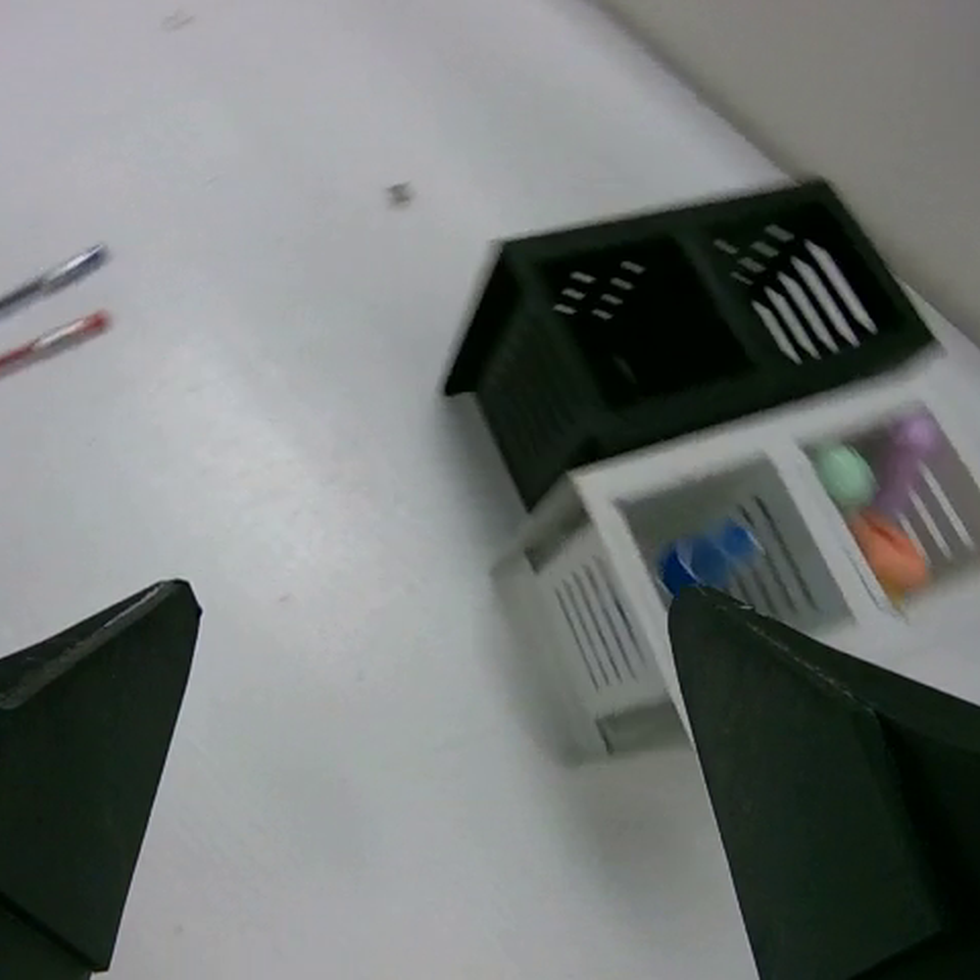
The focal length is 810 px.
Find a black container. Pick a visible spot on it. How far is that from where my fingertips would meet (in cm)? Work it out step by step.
Where the fingertips would meet: at (428, 599), depth ≈ 14.9 cm
Black container: at (623, 335), depth ≈ 41.7 cm
Forward = object depth − fingertip depth = 41.7 − 14.9 = 26.8 cm
Right of the fingertips ≈ 10.2 cm
Down from the fingertips ≈ -9.9 cm
Distance = √(forward² + right² + down²) = √(26.8² + 10.2² + (-9.9)²) = 30.3 cm
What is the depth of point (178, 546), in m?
0.39
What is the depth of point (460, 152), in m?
0.53
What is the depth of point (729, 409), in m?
0.33
